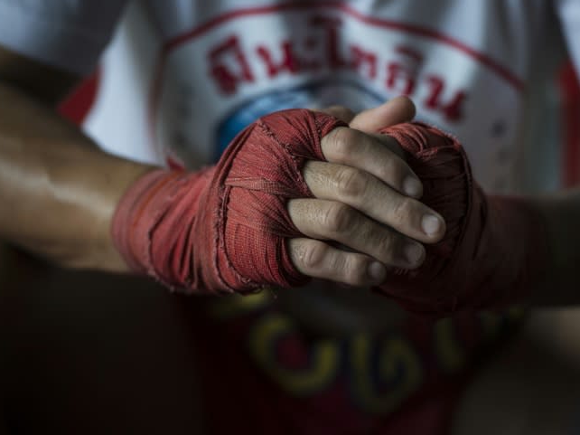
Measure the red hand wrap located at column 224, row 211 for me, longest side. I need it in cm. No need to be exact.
16
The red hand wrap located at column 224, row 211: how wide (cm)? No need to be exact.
9
